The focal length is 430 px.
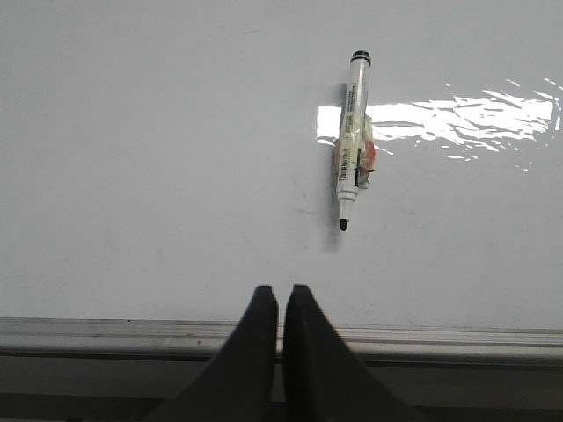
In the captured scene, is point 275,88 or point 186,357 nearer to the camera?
point 186,357

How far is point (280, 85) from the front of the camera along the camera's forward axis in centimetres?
34.7

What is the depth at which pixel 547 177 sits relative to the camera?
1.048 ft

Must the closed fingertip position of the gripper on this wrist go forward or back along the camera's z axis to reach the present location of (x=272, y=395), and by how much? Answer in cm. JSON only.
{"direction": "back", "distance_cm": 4.9}

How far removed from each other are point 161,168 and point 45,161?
0.284ft

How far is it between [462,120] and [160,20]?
259mm

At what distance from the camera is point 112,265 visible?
300 millimetres

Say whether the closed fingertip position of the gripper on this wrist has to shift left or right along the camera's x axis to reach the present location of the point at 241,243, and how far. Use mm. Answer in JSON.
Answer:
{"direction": "left", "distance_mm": 28}

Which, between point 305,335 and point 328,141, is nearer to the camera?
point 305,335

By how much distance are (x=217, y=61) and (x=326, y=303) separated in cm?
20.9

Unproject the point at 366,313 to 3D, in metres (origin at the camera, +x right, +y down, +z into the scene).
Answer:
(0.056, 0.079, 0.288)

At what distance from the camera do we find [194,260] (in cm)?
30.1

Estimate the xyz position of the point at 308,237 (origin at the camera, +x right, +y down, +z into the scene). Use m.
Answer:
(0.019, 0.031, 0.305)

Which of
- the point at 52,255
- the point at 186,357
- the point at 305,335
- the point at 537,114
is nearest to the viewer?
the point at 305,335

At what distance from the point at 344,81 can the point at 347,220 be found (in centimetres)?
12.3

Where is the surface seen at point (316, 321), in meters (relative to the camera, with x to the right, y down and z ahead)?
(0.007, 0.027, 0.093)

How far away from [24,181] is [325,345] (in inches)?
12.25

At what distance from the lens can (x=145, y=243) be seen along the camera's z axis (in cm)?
30.5

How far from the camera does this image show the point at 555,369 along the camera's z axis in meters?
0.28

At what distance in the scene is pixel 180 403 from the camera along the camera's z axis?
64mm

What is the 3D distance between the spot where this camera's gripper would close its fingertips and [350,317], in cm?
18.4

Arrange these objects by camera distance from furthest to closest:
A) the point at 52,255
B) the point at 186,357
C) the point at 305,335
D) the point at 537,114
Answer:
the point at 537,114
the point at 52,255
the point at 186,357
the point at 305,335

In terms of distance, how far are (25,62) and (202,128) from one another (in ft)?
0.52

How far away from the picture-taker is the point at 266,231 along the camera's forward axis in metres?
0.31

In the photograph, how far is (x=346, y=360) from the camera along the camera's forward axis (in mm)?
79

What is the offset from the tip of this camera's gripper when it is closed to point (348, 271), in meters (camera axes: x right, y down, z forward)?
(0.046, 0.020, 0.181)

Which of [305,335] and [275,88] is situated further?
[275,88]
